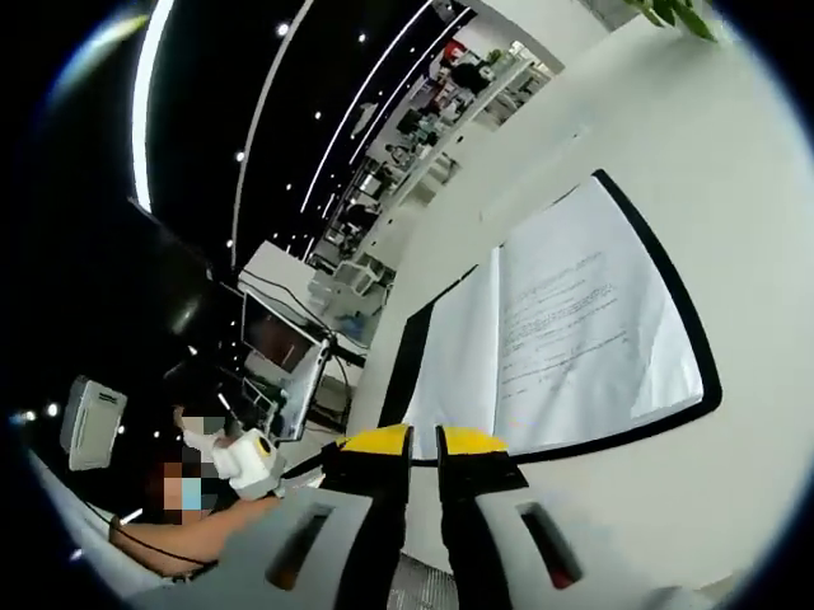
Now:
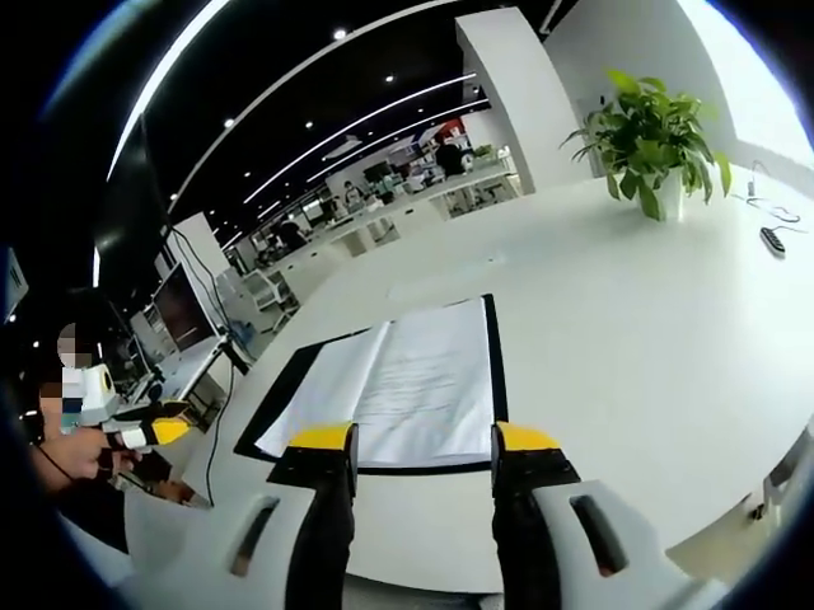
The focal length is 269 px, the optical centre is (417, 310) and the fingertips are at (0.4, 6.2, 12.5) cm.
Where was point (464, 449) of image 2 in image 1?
[669, 397]
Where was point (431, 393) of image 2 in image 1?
[591, 321]
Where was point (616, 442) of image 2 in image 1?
out of view
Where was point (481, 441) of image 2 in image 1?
[685, 377]
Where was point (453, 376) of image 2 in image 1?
[610, 289]
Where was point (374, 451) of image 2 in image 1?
[542, 428]
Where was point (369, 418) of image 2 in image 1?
[520, 383]
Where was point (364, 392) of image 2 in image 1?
[501, 347]
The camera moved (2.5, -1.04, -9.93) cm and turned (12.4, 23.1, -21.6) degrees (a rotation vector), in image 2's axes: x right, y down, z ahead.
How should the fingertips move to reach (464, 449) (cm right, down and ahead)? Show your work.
Same point in image 1: (669, 397)
Lens distortion: too large to triangulate
Depth: about 23.0 cm
Right of the camera: about 4.5 cm
Down from the camera: about 13.3 cm
From the fingertips = (right, down, depth) - fingertips = (4.5, 13.3, 23.0) - (0.4, 6.2, 12.5) = (4.1, 7.1, 10.5) cm
If I closed now, would that point be between the fingertips? no
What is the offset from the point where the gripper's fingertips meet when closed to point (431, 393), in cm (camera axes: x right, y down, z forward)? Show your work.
Same point in image 1: (591, 321)
Lens distortion: too large to triangulate
Depth: about 31.9 cm
Right of the camera: about 1.8 cm
Down from the camera: about 10.2 cm
From the fingertips = (right, down, depth) - fingertips = (1.8, 10.2, 31.9) - (0.4, 6.2, 12.5) = (1.4, 4.0, 19.4) cm
If I closed now, would that point be between the fingertips? no
